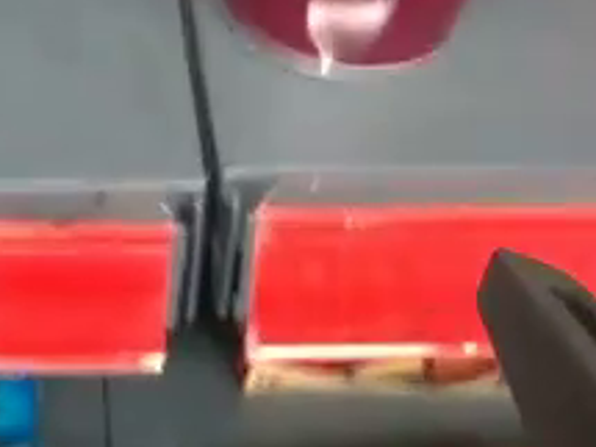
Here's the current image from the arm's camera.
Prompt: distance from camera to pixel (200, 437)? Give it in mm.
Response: 624 mm

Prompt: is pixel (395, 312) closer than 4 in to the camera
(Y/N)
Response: N

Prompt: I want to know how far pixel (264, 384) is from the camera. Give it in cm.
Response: 65.1 cm

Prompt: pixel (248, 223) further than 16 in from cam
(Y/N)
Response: N

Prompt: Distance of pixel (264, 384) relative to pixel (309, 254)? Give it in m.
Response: 0.440 m

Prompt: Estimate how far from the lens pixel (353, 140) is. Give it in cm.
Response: 23.9 cm

